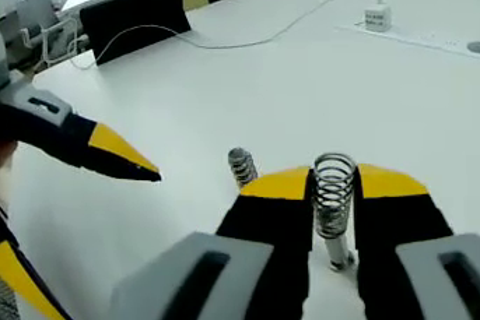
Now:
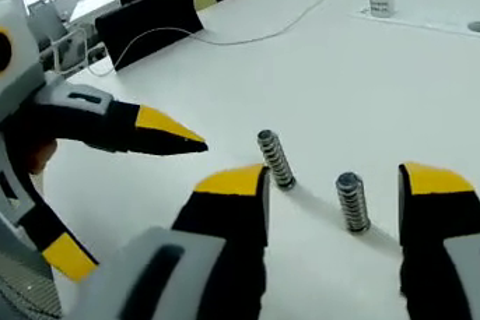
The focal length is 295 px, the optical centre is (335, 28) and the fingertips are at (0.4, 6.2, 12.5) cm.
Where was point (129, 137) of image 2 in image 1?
[83, 154]
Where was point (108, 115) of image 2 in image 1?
[63, 128]
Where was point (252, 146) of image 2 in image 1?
[226, 161]
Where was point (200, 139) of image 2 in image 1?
[153, 167]
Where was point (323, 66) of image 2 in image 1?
[311, 79]
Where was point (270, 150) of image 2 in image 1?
[242, 171]
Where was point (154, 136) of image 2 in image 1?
[107, 157]
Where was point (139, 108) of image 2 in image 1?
[95, 125]
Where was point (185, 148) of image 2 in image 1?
[138, 175]
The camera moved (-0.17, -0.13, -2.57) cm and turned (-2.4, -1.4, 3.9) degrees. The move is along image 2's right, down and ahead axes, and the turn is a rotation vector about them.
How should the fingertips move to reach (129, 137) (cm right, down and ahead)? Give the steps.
In image 1: (83, 154)
Lens distortion: too large to triangulate
Depth by eye: about 13.4 cm
Right of the camera: about -12.2 cm
Down from the camera: about 6.5 cm
Offset = (right, down, depth) - fingertips = (-12.2, 6.5, 13.4) - (0.4, 6.2, 12.5) = (-12.6, 0.3, 0.9) cm
Is that point where the fingertips would close? no
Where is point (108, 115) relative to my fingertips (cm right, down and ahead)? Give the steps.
In image 1: (63, 128)
Lens distortion: too large to triangulate
Depth by eye: about 13.4 cm
Right of the camera: about -13.8 cm
Down from the camera: about 5.3 cm
Offset = (right, down, depth) - fingertips = (-13.8, 5.3, 13.4) - (0.4, 6.2, 12.5) = (-14.2, -0.9, 0.9) cm
Is that point where the fingertips would close? no
